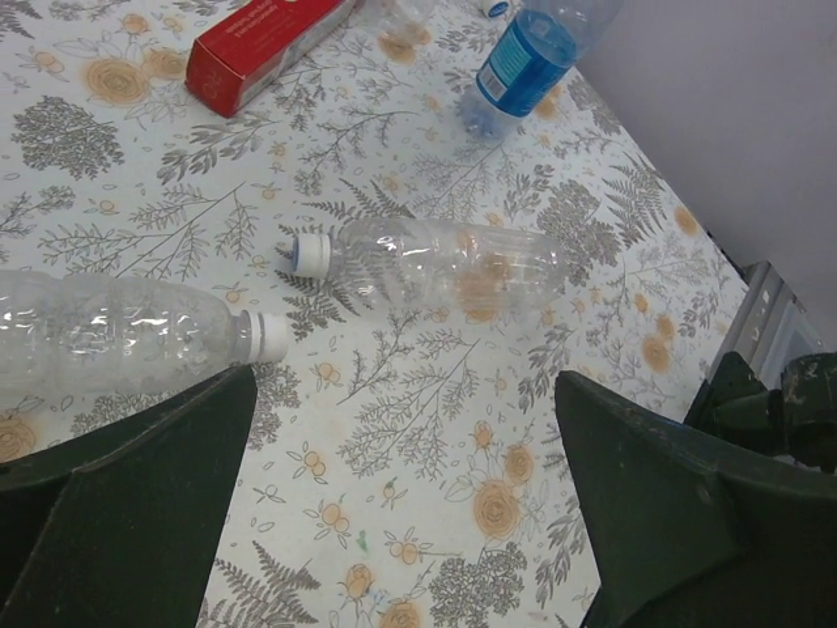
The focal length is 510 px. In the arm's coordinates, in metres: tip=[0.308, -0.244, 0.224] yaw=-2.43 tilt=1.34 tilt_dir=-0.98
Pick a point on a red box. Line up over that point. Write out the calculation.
Red box: at (242, 52)
Where the gripper would land: (254, 472)
Error right in the image ≈ -0.058 m
Error up in the image ≈ 0.272 m
Image right, in the arm's axes = (cos(yaw), sin(yaw)) = (cos(-2.43), sin(-2.43)) = (-0.757, -0.653)
Image up, in the arm's axes = (-sin(yaw), cos(yaw)) = (0.653, -0.757)
Move = error right * image right + error up * image up = -0.058 * (-0.757, -0.653) + 0.272 * (0.653, -0.757) = (0.222, -0.168) m
New position = tip + move = (0.308, -0.244) + (0.222, -0.168) = (0.530, -0.412) m
Distance to move = sqrt(0.222^2 + (-0.168)^2) = 0.278 m
Lined up before moving (within 0.02 m)? 0.278 >= 0.02, so no
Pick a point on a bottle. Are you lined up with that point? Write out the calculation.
Bottle: at (551, 33)
Where the gripper would land: (254, 472)
Error right in the image ≈ 0.160 m
Error up in the image ≈ 0.334 m
Image right, in the arm's axes = (cos(yaw), sin(yaw)) = (cos(-2.43), sin(-2.43)) = (-0.757, -0.653)
Image up, in the arm's axes = (-sin(yaw), cos(yaw)) = (0.653, -0.757)
Move = error right * image right + error up * image up = 0.160 * (-0.757, -0.653) + 0.334 * (0.653, -0.757) = (0.097, -0.357) m
New position = tip + move = (0.308, -0.244) + (0.097, -0.357) = (0.405, -0.601) m
Distance to move = sqrt(0.097^2 + (-0.357)^2) = 0.370 m
Lined up (within 0.02 m)? 0.370 >= 0.02, so no
